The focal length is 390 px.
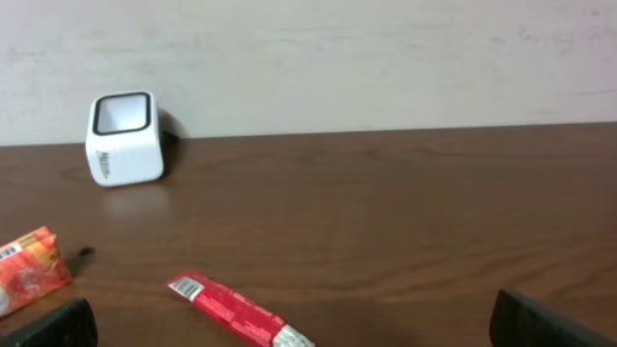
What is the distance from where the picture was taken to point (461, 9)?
52.3 cm

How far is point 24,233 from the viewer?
40.1 centimetres

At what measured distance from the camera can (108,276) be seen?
34.2cm

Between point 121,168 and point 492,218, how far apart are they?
42.2cm

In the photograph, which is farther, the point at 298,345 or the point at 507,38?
the point at 507,38

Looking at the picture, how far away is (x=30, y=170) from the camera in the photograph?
52.9cm

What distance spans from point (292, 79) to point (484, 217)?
312mm

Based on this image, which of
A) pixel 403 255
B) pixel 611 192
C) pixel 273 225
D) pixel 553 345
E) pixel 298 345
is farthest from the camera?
pixel 611 192

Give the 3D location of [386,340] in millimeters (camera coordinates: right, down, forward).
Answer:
(55, 119, 279)

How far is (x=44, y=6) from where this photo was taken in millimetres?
510

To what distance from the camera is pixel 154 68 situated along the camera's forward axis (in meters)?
0.553

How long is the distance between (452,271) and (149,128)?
0.374 meters

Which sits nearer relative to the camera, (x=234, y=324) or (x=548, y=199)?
(x=234, y=324)

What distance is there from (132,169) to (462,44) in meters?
0.461

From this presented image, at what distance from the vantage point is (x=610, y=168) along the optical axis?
0.486 metres

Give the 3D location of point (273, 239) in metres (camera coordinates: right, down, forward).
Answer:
(-0.035, 0.065, 0.383)

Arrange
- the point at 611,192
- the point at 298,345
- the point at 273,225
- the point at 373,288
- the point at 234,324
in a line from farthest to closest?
the point at 611,192 > the point at 273,225 > the point at 373,288 > the point at 234,324 > the point at 298,345

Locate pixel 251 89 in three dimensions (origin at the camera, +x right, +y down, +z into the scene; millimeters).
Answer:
(-83, -121, 569)

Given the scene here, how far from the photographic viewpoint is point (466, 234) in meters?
0.381

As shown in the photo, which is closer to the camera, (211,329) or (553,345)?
(553,345)

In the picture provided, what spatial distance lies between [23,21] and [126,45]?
5.54 inches

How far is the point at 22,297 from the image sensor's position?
11.92 inches

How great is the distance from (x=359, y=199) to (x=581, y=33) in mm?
384
